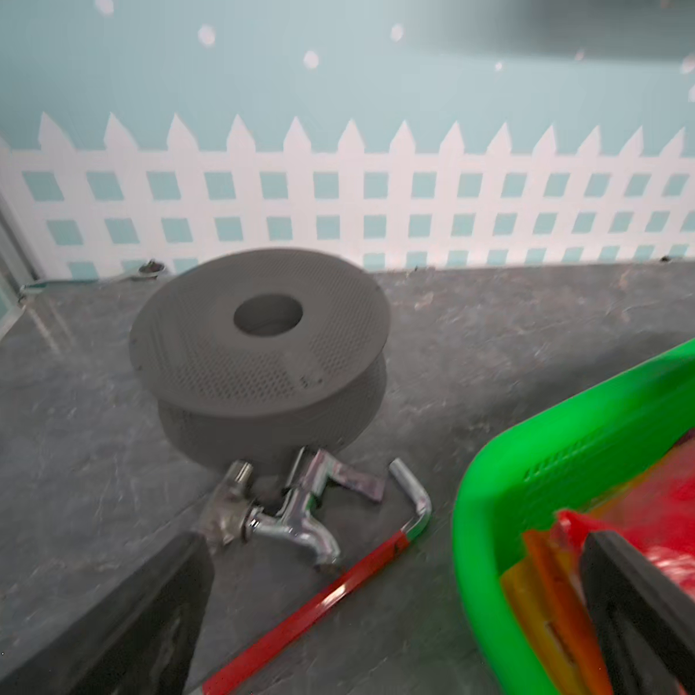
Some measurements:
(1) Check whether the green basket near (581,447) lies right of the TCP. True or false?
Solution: True.
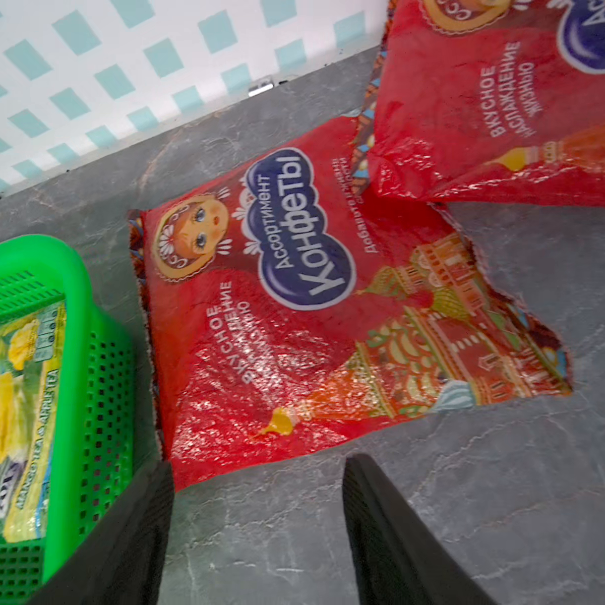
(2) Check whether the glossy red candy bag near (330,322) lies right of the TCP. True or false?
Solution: True.
